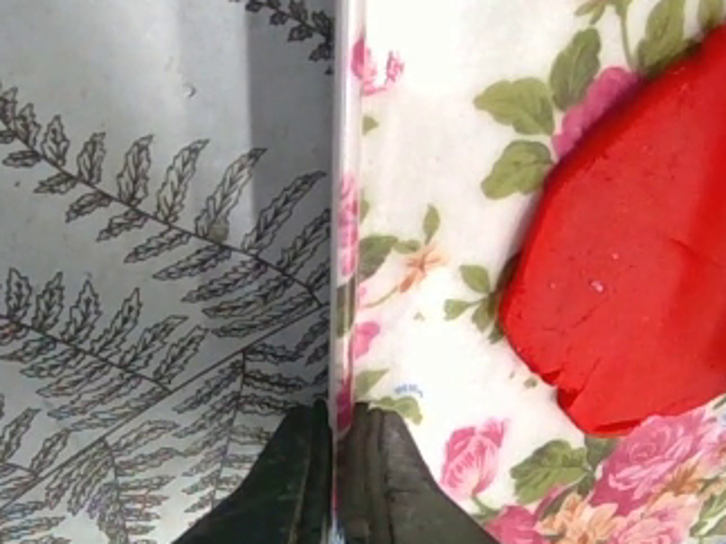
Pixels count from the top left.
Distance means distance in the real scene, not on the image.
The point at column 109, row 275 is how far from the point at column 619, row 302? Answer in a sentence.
Measured in 3D, the distance from the point at column 619, row 302 to the point at column 109, row 275 is 8.6 cm.

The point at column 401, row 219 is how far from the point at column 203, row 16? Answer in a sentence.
Measured in 3D, the distance from the point at column 203, row 16 to the point at column 401, row 219 is 4.1 cm.

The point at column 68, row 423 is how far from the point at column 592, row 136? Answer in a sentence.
Measured in 3D, the distance from the point at column 592, row 136 to the point at column 68, row 423 is 8.6 cm.

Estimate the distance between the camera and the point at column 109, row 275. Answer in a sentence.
The camera depth at the point at column 109, row 275 is 12.2 cm.

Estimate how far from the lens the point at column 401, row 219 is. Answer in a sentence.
The point at column 401, row 219 is at a depth of 13.6 cm.

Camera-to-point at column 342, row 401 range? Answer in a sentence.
The distance from the camera to the point at column 342, row 401 is 13.8 cm.

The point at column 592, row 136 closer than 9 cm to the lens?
no

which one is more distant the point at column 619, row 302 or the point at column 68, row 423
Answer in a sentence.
Of the point at column 619, row 302 and the point at column 68, row 423, the more remote from the camera is the point at column 619, row 302.

